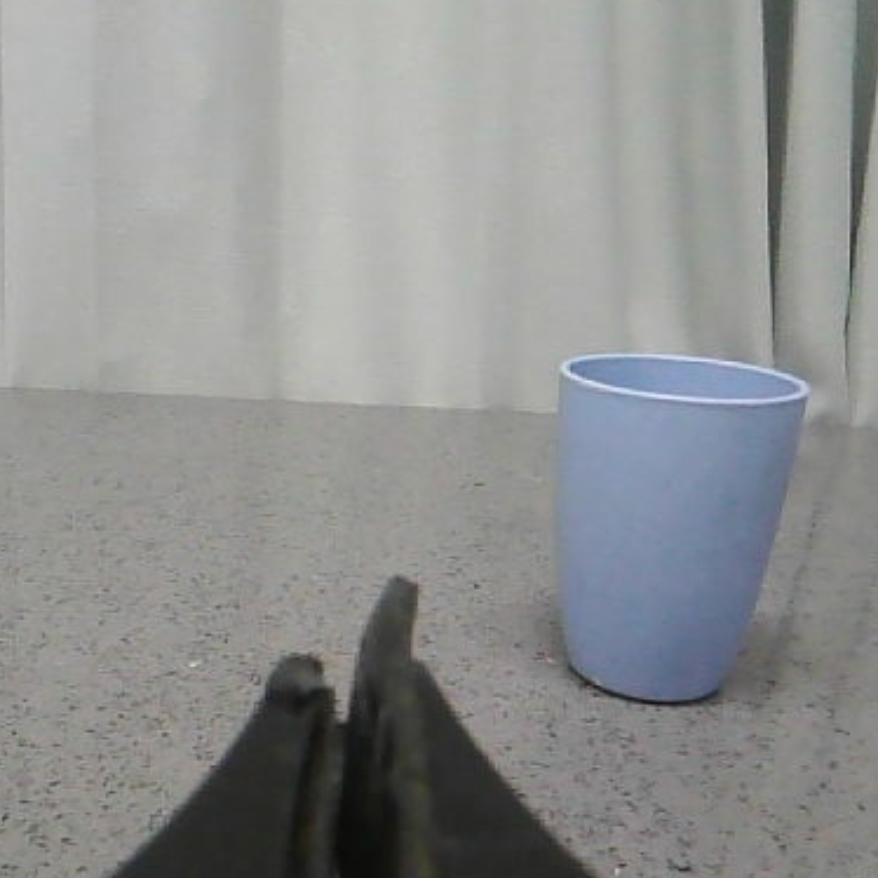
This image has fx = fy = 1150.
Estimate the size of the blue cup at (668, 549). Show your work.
Actual size: about 12.2 cm
Edges: (653, 701), (687, 358)
Size in pixels = sqrt((687 - 653)^2 + (701 - 358)^2) = 345 px
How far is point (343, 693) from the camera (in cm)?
37.6
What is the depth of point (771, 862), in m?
0.30
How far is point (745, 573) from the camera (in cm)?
36.7
